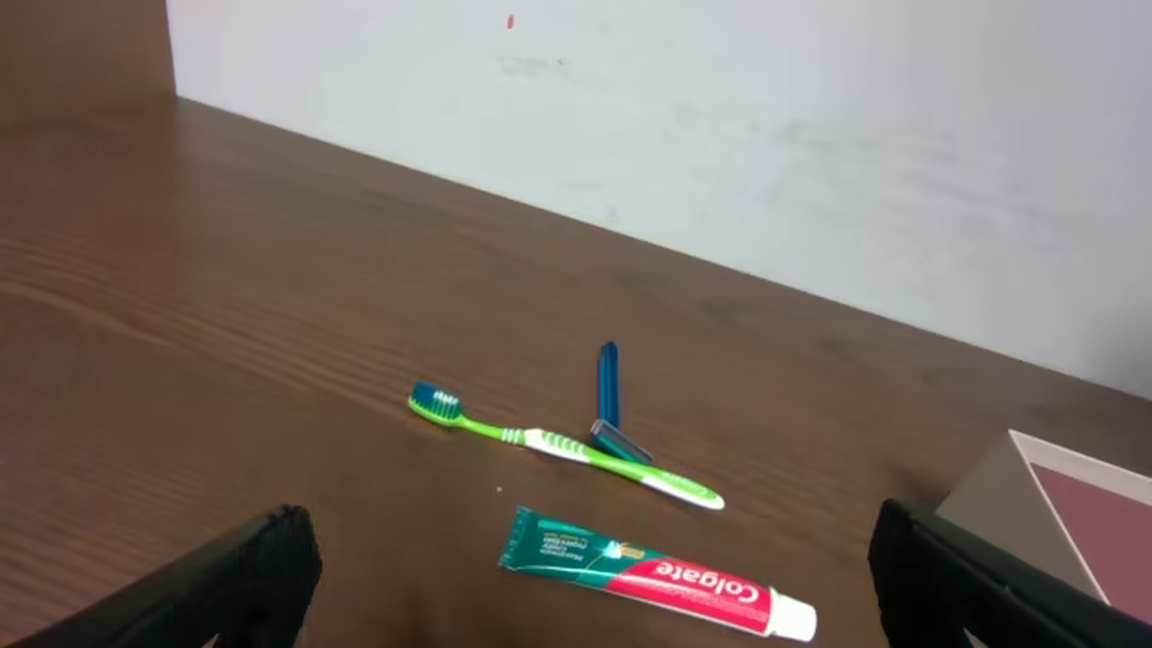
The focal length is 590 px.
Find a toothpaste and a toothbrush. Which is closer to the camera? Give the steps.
Toothpaste: pixel (553, 549), depth ≈ 26.8 cm
Toothbrush: pixel (434, 404), depth ≈ 32.8 cm
Compare the depths: 26.8 < 32.8
Answer: toothpaste
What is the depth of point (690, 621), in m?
0.265
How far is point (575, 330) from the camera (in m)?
0.445
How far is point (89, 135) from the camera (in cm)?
51.3
